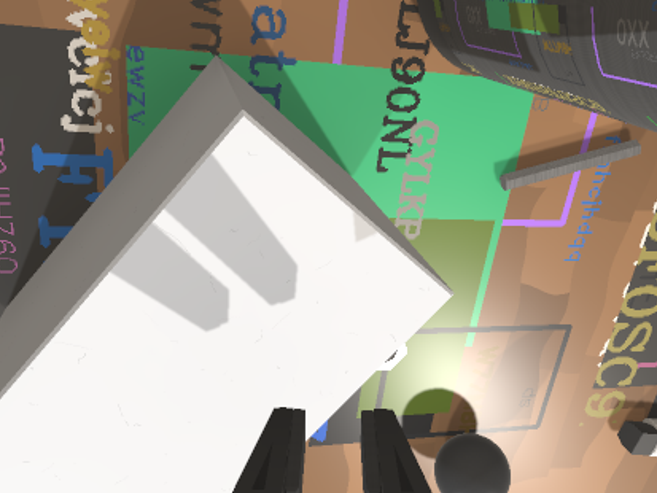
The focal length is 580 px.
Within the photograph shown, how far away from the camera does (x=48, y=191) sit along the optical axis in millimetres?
192

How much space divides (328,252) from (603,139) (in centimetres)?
16.3

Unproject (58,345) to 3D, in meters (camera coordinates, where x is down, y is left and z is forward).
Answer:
(0.020, 0.055, 0.117)

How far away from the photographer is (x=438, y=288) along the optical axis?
0.13 m

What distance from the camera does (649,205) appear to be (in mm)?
252

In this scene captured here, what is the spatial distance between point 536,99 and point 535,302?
92mm

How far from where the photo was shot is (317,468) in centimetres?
27.1

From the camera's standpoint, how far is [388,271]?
0.13 metres

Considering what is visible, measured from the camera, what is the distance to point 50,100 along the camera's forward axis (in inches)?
7.14

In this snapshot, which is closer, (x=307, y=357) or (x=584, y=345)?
(x=307, y=357)

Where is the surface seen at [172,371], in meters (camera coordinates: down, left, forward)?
(0.027, 0.034, 0.125)

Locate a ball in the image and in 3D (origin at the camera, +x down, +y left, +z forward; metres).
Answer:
(471, 473), at (0.100, -0.063, 0.255)

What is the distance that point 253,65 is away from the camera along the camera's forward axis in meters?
0.19

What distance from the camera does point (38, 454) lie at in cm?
12.6

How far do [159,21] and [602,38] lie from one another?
5.06 inches

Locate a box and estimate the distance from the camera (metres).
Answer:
(174, 337), 0.122 metres

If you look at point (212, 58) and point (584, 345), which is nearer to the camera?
point (212, 58)

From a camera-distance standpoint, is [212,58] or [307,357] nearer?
[307,357]
